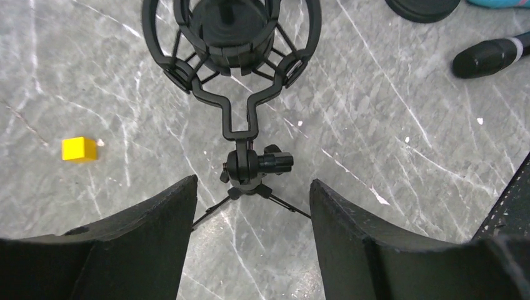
Q1. How far is the small yellow cube at 80,147 displaced sideways from the gripper fingers?
A1. left by 21.3 centimetres

Q2. Looking at this frame, how far are the fingertips from the microphone at 488,57?
A2. approx. 36.7 centimetres

Q3. Along the gripper's axis, how far is the small yellow cube at 80,147 ahead of the jaws?
A3. approx. 12.1 centimetres

